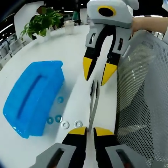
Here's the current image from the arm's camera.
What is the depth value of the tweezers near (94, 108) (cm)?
14.1
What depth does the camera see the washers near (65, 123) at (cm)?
12.3
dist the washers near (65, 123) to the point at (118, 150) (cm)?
10.8
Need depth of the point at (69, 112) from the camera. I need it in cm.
13.8
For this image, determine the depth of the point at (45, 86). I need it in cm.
12.0
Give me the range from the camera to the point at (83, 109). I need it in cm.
14.1
